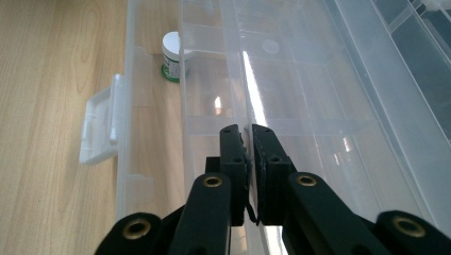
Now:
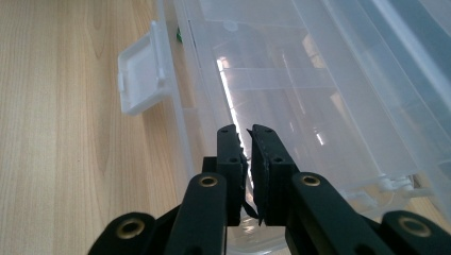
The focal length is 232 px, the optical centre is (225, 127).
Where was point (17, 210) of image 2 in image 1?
out of view
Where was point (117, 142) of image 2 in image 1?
[82, 183]
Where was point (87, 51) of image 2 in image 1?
[69, 85]
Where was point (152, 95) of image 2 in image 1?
[106, 150]
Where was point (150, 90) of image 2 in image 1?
[105, 145]
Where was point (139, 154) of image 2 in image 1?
[102, 197]
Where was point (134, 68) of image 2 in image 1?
[100, 115]
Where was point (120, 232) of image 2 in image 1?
on the gripper
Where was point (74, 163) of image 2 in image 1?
[35, 203]
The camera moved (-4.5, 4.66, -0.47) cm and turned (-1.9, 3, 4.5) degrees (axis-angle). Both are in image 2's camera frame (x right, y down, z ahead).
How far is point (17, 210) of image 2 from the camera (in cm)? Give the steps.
In image 1: out of view, so can't triangulate
Depth ≈ 18.9 cm
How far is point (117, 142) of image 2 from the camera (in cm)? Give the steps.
In image 1: (82, 183)
Lens distortion: small
Corrected for the turn = (82, 183) rotated by (1.9, -3, -4.5) degrees = (71, 188)
Shift in x = 71 - 117 = -46 px
Pixels from centre = 71 - 225 = -154 px
Depth = (focal length · move right - pixels from centre · move ahead) / shift = (232 · (-4.5) - (-154) · (-0.47)) / (-46) = (-1044 - 72.38) / (-46) = -1116.38 / (-46) = 24.3 cm
